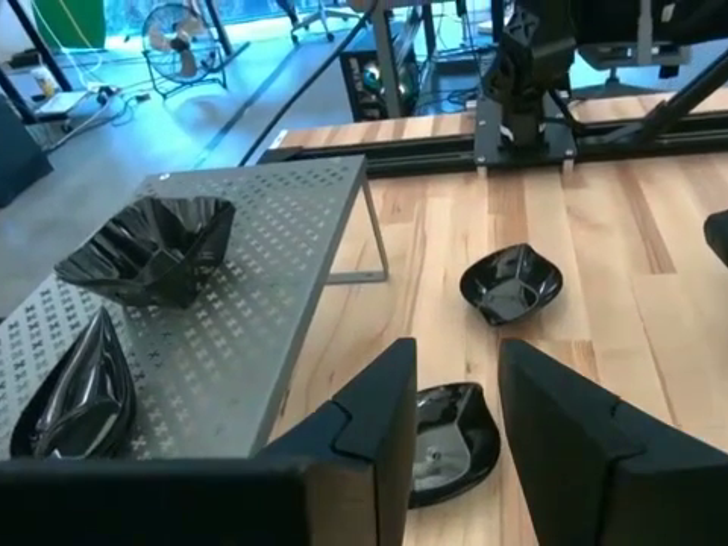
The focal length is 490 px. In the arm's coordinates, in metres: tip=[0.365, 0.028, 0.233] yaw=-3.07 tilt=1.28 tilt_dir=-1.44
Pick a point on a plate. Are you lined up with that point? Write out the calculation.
Plate: at (449, 440)
Spot straight below the gripper: below the picture
Gap right in the picture ≈ -0.032 m
Gap up in the picture ≈ 0.131 m
Picture right, in the arm's axes = (cos(yaw), sin(yaw)) = (cos(-3.07), sin(-3.07)) = (-0.997, -0.072)
Picture up, in the arm's axes = (-sin(yaw), cos(yaw)) = (0.072, -0.997)
Move = gap right × picture right + gap up × picture up = -0.032 × (-0.997, -0.072) + 0.131 × (0.072, -0.997) = (0.041, -0.128) m
New position = tip + move = (0.365, 0.028) + (0.041, -0.128) = (0.406, -0.100) m
Distance to move = √(0.041² + (-0.128)²) = 0.134 m
Lined up (within 0.02 m)? 0.134 ≥ 0.02, so no
